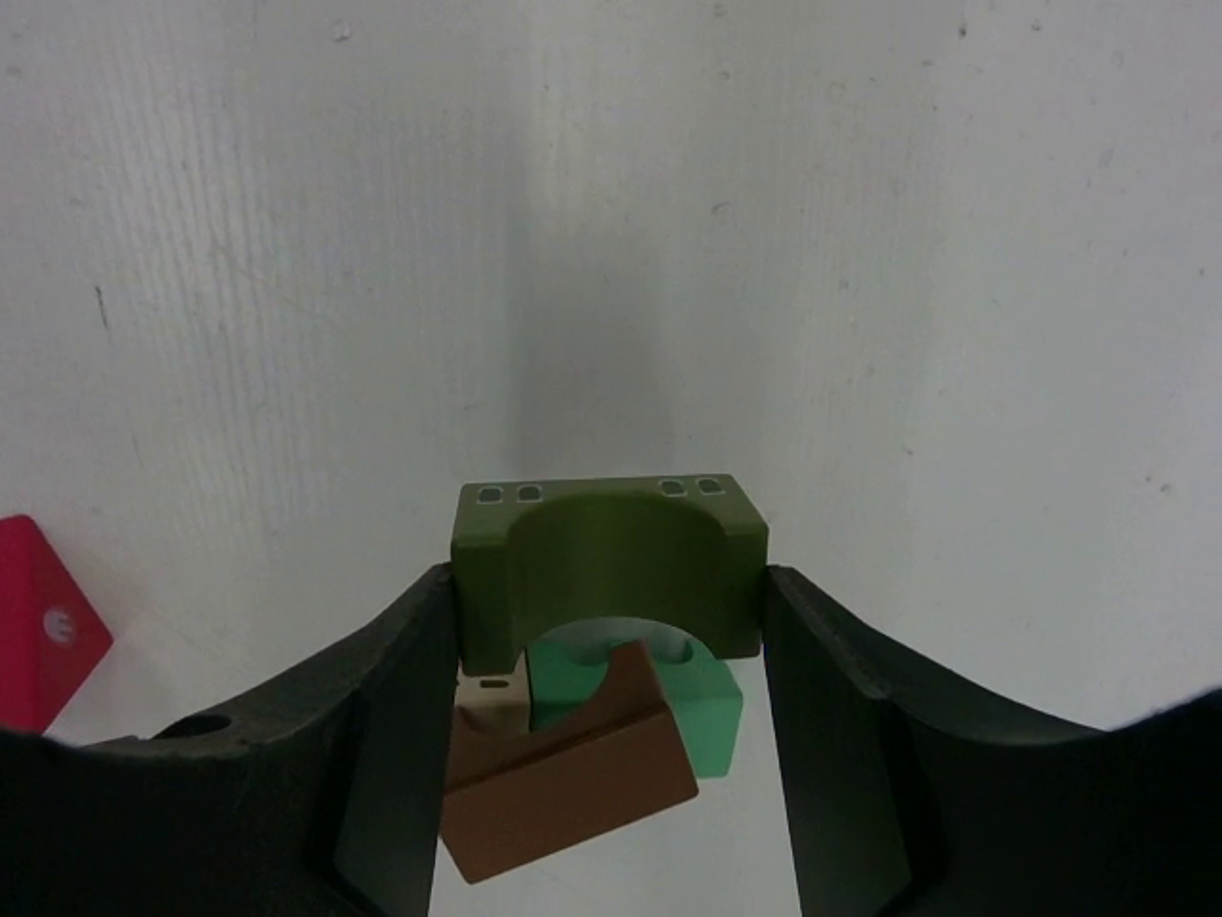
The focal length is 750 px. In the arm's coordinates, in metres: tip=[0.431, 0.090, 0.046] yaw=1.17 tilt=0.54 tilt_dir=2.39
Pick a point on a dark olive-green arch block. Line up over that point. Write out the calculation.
Dark olive-green arch block: pixel (548, 554)
Spot straight below the gripper: (614, 548)
Offset right in the image ≈ -0.013 m
Offset up in the image ≈ 0.001 m
Image right, in the arm's axes = (cos(yaw), sin(yaw)) = (cos(1.17), sin(1.17)) = (0.390, 0.921)
Image up, in the arm's axes = (-sin(yaw), cos(yaw)) = (-0.921, 0.390)
Move = offset right × image right + offset up × image up = -0.013 × (0.390, 0.921) + 0.001 × (-0.921, 0.390) = (-0.006, -0.012) m
Target = tip + move = (0.431, 0.090) + (-0.006, -0.012) = (0.425, 0.078) m
Length of the move = √((-0.006)² + (-0.012)²) = 0.013 m
Lined up to begin with (within 0.02 m)? 0.013 < 0.02, so yes
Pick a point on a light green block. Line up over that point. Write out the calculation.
Light green block: pixel (701, 688)
Spot straight below the gripper: (614, 548)
Offset right in the image ≈ 0.031 m
Offset up in the image ≈ -0.063 m
Image right, in the arm's axes = (cos(yaw), sin(yaw)) = (cos(1.17), sin(1.17)) = (0.390, 0.921)
Image up, in the arm's axes = (-sin(yaw), cos(yaw)) = (-0.921, 0.390)
Move = offset right × image right + offset up × image up = 0.031 × (0.390, 0.921) + (-0.063) × (-0.921, 0.390) = (0.070, 0.004) m
Target = tip + move = (0.431, 0.090) + (0.070, 0.004) = (0.501, 0.094) m
Length of the move = √(0.070² + 0.004²) = 0.070 m
Lined up to begin with (within 0.02 m)? 0.070 ≥ 0.02, so no
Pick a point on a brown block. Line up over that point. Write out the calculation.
Brown block: pixel (537, 793)
Spot straight below the gripper: (614, 548)
Offset right in the image ≈ -0.017 m
Offset up in the image ≈ -0.064 m
Image right, in the arm's axes = (cos(yaw), sin(yaw)) = (cos(1.17), sin(1.17)) = (0.390, 0.921)
Image up, in the arm's axes = (-sin(yaw), cos(yaw)) = (-0.921, 0.390)
Move = offset right × image right + offset up × image up = -0.017 × (0.390, 0.921) + (-0.064) × (-0.921, 0.390) = (0.052, -0.041) m
Target = tip + move = (0.431, 0.090) + (0.052, -0.041) = (0.483, 0.049) m
Length of the move = √(0.052² + (-0.041)²) = 0.066 m
Lined up to begin with (within 0.02 m)? 0.066 ≥ 0.02, so no
